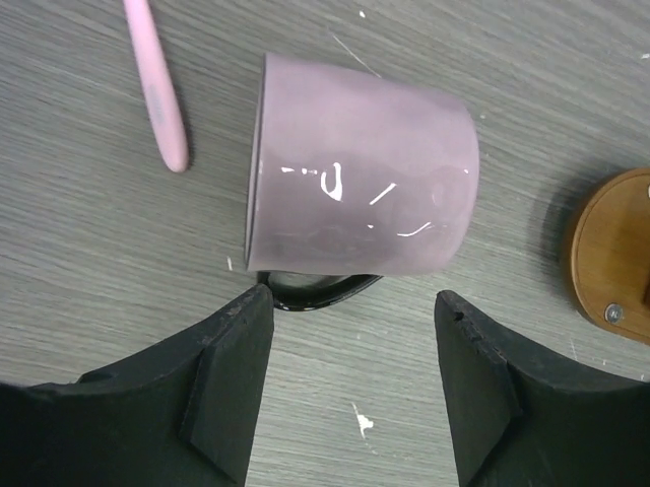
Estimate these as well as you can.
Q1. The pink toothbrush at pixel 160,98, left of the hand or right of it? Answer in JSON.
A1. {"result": "left"}

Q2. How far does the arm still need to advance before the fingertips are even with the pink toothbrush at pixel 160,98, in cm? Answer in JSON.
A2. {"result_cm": 10.4}

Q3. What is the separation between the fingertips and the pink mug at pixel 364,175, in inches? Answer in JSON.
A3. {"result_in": 1.7}

